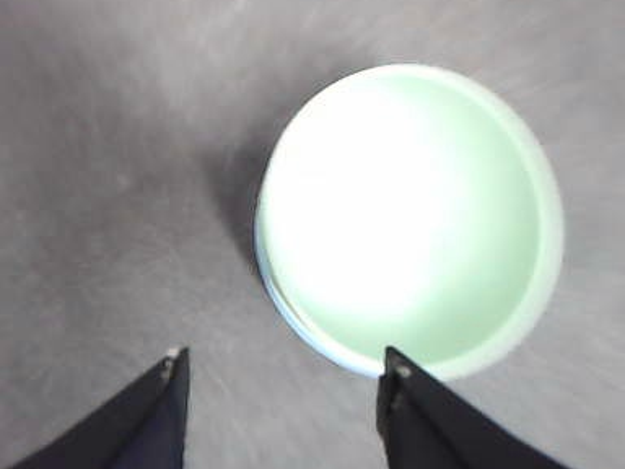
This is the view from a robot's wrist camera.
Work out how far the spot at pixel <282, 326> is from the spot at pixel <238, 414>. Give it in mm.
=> approx. 51 millimetres
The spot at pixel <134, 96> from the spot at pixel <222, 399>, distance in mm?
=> approx. 181 millimetres
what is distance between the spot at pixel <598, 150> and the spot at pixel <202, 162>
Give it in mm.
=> approx. 240 millimetres
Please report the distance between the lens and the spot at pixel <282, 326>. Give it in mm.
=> approx. 399 millimetres
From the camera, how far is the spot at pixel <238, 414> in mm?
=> approx. 384 millimetres
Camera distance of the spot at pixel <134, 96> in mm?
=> approx. 427 millimetres
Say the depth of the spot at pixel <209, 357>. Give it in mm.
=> approx. 390 millimetres
